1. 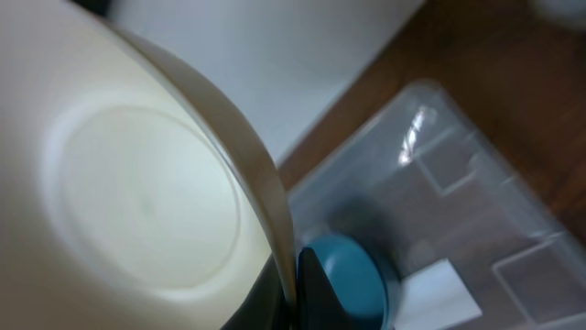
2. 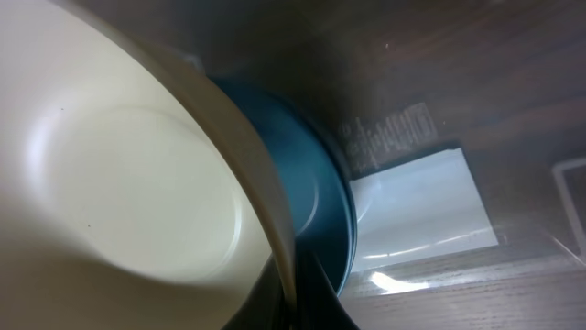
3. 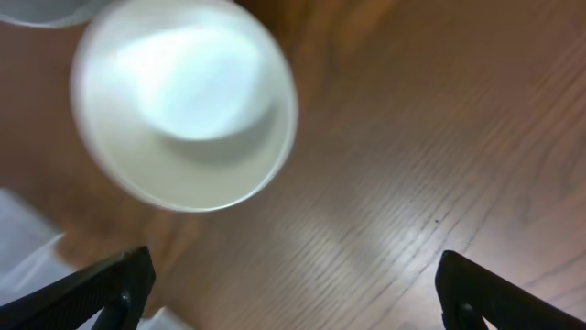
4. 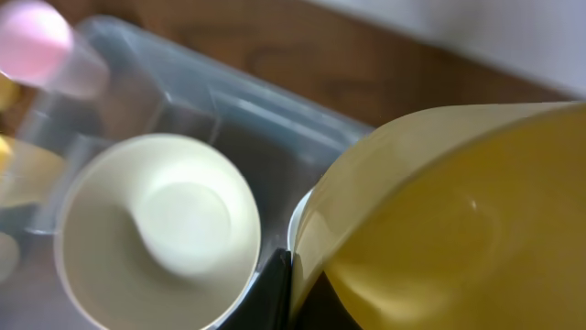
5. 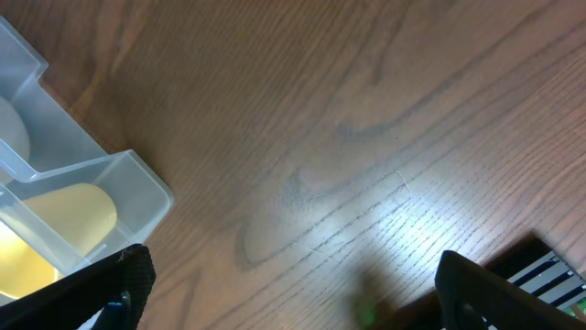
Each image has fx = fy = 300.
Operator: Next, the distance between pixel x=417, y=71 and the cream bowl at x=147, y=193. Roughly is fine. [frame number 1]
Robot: 44 centimeters
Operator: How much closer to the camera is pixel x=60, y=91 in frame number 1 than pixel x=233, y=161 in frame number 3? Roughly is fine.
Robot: 8 centimeters
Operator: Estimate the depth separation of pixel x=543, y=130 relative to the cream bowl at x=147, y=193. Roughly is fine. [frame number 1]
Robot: 20 centimeters
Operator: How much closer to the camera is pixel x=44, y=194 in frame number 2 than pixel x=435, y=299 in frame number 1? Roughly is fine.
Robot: 26 centimeters
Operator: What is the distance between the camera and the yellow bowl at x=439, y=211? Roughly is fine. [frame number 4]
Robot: 13 centimeters
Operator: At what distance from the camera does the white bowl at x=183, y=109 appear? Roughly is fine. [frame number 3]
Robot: 20 centimeters
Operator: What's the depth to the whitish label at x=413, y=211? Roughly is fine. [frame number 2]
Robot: 22 centimeters
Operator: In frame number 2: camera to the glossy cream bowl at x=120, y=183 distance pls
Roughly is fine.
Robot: 13 centimeters
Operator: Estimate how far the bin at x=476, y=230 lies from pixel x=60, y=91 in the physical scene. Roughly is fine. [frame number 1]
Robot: 43 centimeters
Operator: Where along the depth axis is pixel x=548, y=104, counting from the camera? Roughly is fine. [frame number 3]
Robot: 19 centimeters
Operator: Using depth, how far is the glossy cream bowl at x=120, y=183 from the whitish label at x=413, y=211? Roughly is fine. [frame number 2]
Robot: 19 centimeters
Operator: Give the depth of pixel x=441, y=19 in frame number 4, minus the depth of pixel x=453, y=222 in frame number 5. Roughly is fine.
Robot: 7 centimeters
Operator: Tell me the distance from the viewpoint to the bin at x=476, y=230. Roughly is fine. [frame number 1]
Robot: 37 centimeters
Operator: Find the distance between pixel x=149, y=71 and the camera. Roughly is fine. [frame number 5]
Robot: 26 centimeters
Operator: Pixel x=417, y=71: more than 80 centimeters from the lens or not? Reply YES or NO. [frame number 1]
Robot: NO
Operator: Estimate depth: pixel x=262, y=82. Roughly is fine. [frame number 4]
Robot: 36 centimeters
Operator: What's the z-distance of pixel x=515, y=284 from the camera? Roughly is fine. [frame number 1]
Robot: 33 centimeters
